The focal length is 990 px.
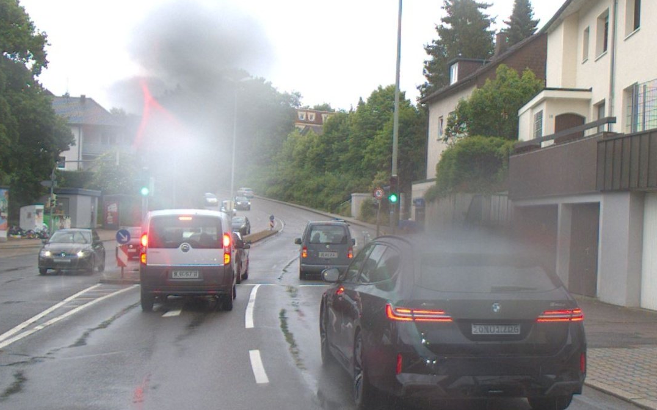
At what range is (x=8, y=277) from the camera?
26.7 m

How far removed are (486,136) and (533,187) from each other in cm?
1031

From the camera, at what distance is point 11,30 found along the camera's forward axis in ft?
234

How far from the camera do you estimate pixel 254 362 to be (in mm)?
11457

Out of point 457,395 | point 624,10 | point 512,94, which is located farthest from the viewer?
point 512,94

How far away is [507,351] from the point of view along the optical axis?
24.0 ft

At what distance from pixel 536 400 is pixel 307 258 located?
23.2m

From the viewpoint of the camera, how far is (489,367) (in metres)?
7.40

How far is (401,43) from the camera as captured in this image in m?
31.8

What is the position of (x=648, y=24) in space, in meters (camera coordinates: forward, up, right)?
(26.49, 4.62, 8.62)

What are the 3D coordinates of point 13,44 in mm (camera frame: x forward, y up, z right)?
(70397, 10796, -22283)

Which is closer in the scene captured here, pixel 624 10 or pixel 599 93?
pixel 624 10

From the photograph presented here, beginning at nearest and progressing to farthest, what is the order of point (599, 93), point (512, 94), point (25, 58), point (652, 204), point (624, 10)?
1. point (652, 204)
2. point (624, 10)
3. point (599, 93)
4. point (512, 94)
5. point (25, 58)

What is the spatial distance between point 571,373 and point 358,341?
166cm

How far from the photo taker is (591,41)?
110 feet

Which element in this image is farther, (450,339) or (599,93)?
(599,93)

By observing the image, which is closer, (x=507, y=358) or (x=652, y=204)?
(x=507, y=358)

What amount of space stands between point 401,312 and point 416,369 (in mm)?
423

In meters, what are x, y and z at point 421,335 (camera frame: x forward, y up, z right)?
(7.30, -0.92, 0.69)

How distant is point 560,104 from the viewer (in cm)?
3350

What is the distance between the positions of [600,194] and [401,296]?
52.5 feet

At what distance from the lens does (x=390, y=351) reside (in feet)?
24.4

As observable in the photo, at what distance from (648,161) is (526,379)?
13246 mm
